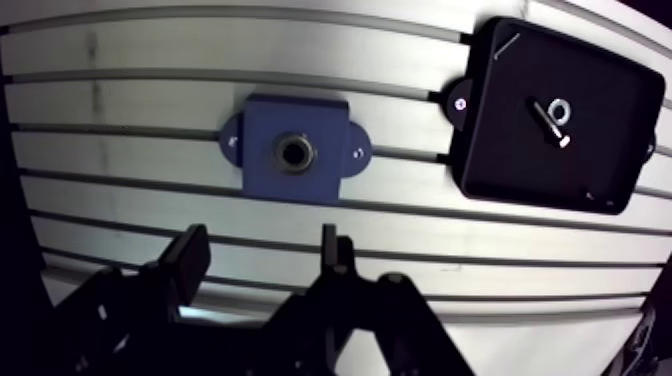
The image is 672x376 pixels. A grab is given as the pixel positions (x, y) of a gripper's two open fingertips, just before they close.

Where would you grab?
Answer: [[533, 154], [578, 87]]

